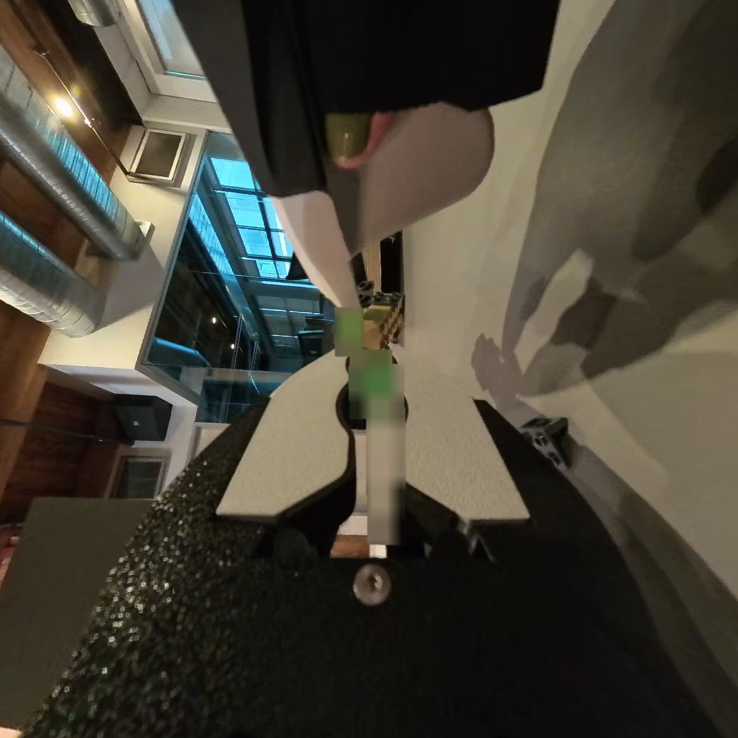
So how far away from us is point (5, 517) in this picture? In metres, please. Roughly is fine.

2.60 metres

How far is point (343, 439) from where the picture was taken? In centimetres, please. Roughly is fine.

8 centimetres

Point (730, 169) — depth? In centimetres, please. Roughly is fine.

7 centimetres

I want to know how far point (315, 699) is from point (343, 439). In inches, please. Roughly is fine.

2 inches

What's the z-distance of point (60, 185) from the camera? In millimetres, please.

2199 millimetres

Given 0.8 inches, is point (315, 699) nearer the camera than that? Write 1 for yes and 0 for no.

0

